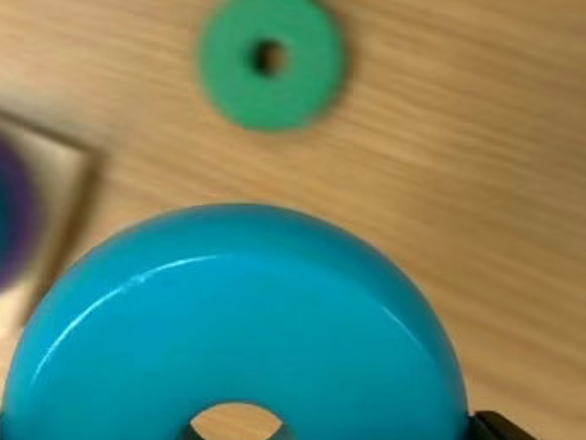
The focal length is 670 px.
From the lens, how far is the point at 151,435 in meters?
0.08

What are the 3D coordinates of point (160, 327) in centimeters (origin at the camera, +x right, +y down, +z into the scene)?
(-1.6, 1.3, 7.9)

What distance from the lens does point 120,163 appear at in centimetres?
28.0

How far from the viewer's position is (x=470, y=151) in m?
0.29

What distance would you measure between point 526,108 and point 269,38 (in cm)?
11.4

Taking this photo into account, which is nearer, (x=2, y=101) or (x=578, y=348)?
(x=2, y=101)

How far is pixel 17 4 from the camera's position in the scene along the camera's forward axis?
0.886 feet

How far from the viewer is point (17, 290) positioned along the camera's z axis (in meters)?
0.26

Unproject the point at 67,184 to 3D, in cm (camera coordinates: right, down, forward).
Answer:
(-9.1, -1.4, 26.1)

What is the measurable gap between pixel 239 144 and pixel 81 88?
0.07 metres

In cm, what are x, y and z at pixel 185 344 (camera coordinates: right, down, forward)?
(-1.3, 1.5, 8.0)

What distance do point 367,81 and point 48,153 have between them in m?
0.14

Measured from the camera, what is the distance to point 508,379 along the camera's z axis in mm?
302

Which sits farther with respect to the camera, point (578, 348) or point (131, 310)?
point (578, 348)

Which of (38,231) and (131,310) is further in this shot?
(38,231)

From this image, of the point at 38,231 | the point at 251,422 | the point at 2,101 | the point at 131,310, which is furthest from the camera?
the point at 251,422

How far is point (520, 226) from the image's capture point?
0.966ft

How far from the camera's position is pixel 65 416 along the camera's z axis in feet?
0.26

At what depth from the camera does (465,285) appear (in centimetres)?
29.6

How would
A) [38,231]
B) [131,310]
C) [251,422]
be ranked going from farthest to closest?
[251,422], [38,231], [131,310]

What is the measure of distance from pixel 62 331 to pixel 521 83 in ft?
0.83

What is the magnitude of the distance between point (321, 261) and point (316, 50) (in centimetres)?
19.3
